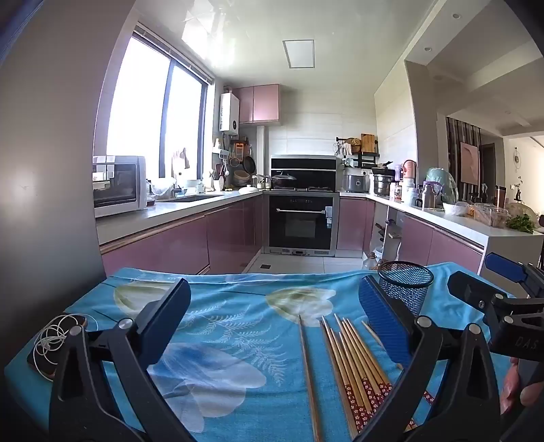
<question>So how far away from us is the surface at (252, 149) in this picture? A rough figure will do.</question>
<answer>297 centimeters</answer>
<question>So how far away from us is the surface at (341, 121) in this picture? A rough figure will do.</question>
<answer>270 centimeters</answer>
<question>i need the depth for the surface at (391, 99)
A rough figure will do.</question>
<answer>188 centimeters</answer>
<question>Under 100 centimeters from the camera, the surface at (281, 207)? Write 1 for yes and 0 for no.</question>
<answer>0</answer>
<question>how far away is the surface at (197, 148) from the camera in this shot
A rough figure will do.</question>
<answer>232 centimeters</answer>
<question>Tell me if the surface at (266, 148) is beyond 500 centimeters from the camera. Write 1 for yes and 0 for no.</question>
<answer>0</answer>
